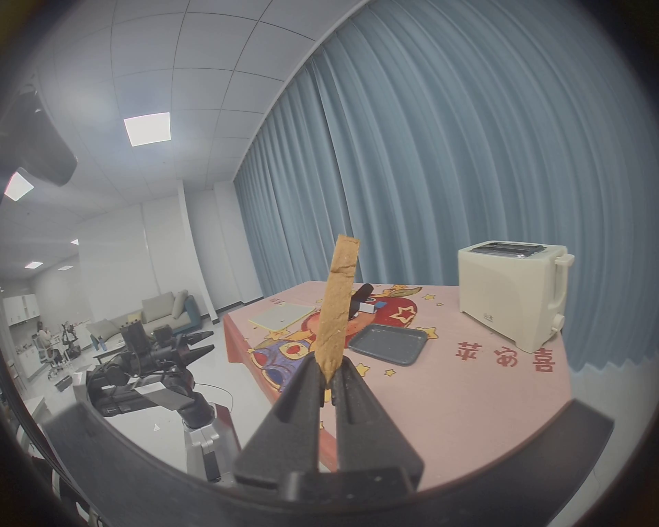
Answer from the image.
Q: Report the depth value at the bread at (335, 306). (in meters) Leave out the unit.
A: 0.080
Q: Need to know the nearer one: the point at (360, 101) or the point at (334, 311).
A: point at (334, 311)
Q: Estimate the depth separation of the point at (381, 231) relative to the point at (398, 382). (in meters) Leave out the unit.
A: 0.993
